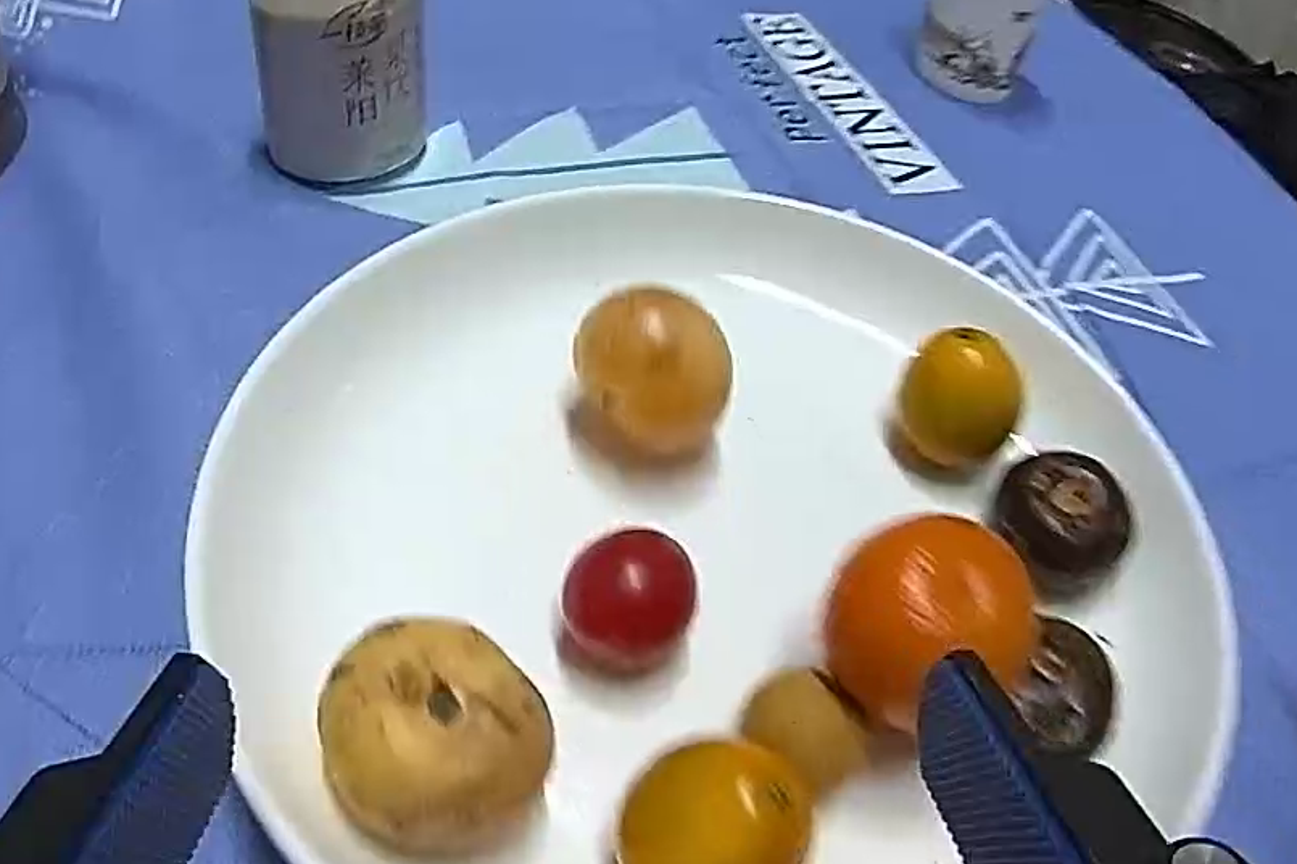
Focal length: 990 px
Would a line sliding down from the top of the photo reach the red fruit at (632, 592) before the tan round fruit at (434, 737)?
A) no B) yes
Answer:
B) yes
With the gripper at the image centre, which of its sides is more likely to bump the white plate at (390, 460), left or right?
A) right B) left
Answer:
B) left
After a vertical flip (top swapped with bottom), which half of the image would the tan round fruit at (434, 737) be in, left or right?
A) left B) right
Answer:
A) left
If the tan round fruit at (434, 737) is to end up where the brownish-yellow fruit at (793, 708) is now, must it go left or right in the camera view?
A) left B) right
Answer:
B) right
